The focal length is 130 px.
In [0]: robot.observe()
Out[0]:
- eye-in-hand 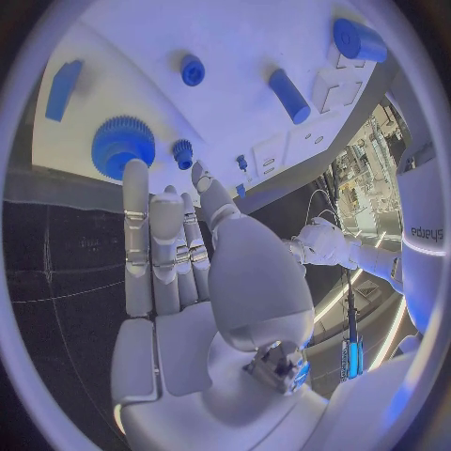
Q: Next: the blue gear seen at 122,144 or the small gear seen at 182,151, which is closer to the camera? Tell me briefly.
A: The blue gear.
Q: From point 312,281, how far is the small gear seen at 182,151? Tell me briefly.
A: Around 1.497 m, point to point.
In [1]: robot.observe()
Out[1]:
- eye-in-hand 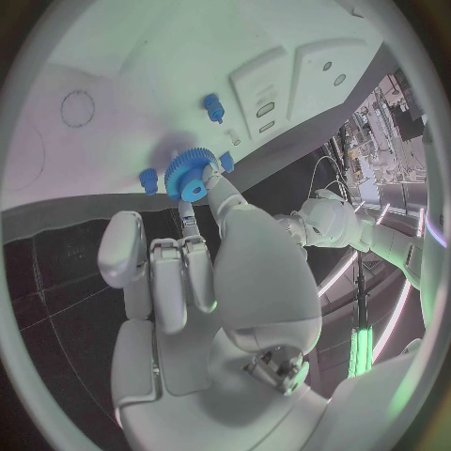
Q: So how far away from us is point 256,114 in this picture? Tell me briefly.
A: Approximately 0.120 m.
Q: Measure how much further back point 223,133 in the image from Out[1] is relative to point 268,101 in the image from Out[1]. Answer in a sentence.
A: It's 0.041 m farther away.
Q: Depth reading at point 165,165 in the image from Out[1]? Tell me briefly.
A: 0.143 m, roughly.
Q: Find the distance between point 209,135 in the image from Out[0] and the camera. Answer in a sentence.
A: That's 0.117 m.
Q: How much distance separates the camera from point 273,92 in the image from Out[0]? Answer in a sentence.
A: Point 273,92 in the image from Out[0] sits about 0.086 m away.
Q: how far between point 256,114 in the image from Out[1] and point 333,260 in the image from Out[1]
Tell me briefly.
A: Roughly 1.594 m.
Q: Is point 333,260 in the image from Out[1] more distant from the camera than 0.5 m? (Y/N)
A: Y
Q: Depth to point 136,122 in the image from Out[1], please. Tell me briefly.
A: Around 0.072 m.
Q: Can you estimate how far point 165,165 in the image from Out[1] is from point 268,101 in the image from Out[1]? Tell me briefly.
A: Looks like 0.134 m.
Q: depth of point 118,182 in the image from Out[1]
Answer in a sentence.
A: I'd estimate 0.117 m.
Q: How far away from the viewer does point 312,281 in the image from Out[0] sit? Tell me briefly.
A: 1.092 m.
